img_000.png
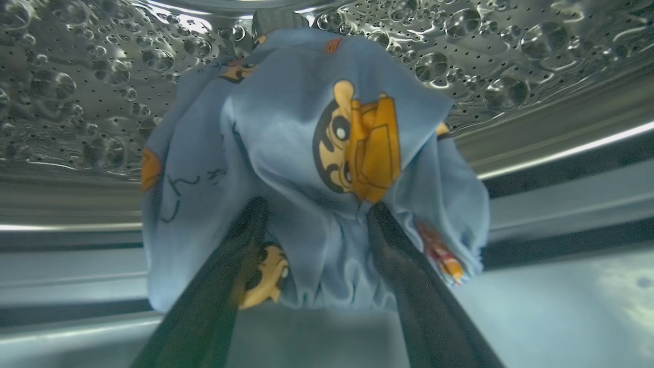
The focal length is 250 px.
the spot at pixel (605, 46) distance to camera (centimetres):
21
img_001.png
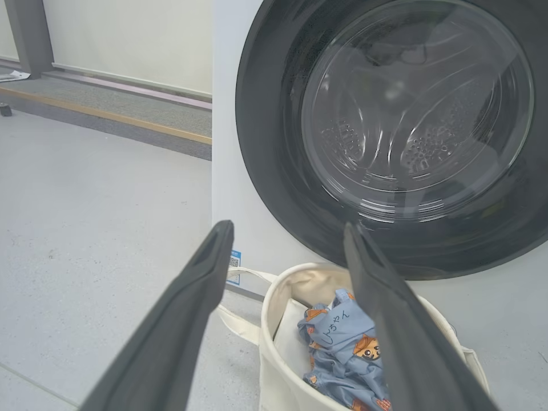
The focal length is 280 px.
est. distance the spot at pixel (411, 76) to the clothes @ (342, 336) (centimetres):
38
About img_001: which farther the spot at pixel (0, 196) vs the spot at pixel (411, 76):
spot at pixel (0, 196)
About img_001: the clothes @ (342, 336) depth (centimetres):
40
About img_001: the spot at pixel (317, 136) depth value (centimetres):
46
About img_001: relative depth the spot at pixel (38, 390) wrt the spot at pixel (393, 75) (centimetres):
14
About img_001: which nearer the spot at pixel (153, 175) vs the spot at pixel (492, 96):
spot at pixel (492, 96)
